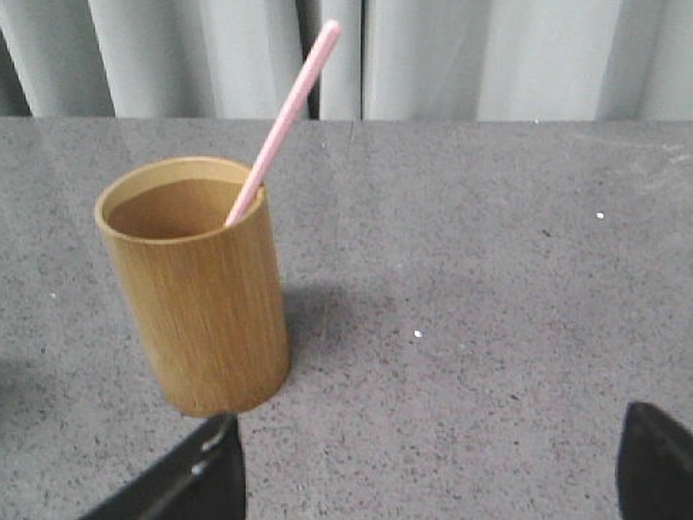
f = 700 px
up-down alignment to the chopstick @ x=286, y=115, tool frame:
2.1 cm up.
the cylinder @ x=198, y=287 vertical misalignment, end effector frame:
5.8 cm down.
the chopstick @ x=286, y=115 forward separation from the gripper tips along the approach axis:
24.8 cm.
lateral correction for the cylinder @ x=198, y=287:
Left.
